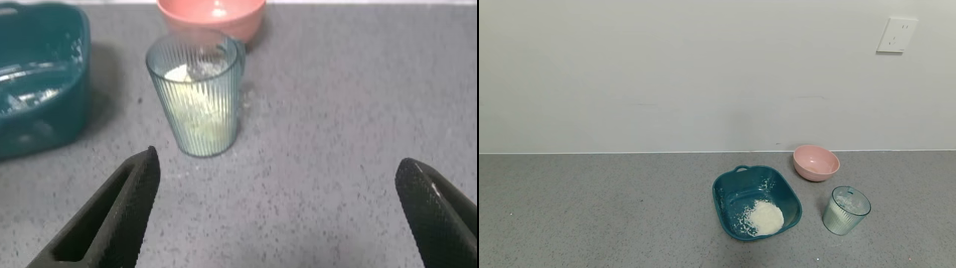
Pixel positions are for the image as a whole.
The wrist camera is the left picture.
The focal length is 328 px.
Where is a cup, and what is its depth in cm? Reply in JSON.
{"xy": [195, 94], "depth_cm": 28.9}
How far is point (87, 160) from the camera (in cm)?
36.3
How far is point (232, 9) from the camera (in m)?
0.493
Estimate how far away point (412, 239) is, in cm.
30.5
